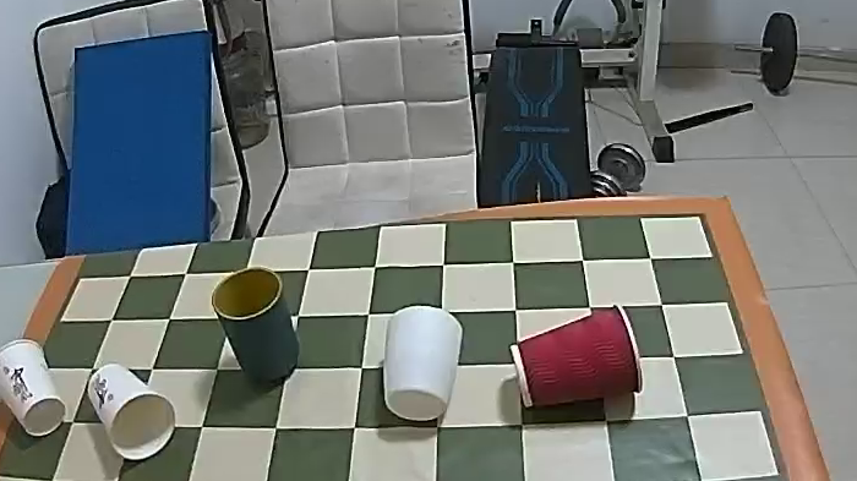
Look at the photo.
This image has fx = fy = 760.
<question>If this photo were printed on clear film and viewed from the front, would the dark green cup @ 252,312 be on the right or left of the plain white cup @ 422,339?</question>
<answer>left</answer>
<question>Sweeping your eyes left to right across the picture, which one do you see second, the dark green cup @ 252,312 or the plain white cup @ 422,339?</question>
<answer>the plain white cup</answer>
